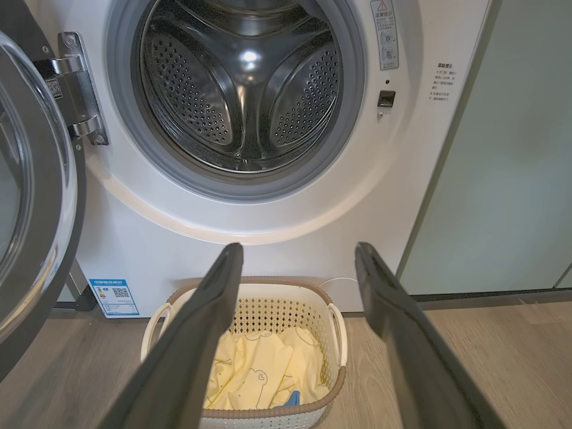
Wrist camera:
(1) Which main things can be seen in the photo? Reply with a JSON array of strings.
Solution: ["washing machine", "basket", "yellow fabric", "gripper fingers", "cabinet panel", "floor"]
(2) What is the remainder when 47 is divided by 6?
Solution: The remainder is 5, because 6 times 7 is 42 and 47 minus 42 is 5.
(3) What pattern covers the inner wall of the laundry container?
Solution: Rows of small holes
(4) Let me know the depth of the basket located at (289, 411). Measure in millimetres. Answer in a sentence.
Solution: It's roughly 377 millimetres from the lens.
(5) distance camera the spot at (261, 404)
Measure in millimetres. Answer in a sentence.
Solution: The camera is 452 millimetres from the spot at (261, 404).
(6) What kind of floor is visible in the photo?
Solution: Wood-look flooring
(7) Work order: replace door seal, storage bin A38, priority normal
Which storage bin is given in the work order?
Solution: A38
